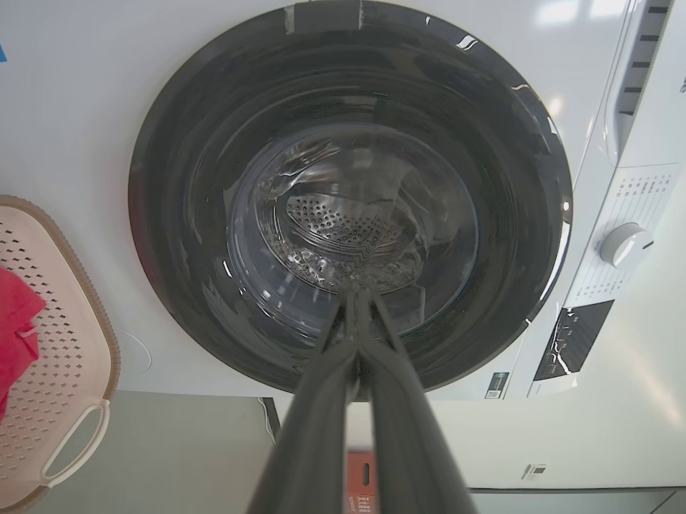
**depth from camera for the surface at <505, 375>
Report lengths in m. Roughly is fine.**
0.53 m.

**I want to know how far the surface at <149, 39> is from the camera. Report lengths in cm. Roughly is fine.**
32 cm.

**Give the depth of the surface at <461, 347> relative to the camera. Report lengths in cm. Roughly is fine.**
46 cm.

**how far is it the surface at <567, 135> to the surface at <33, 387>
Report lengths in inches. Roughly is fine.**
28 in.

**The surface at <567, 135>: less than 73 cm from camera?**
Yes.

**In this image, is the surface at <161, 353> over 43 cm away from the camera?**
Yes.

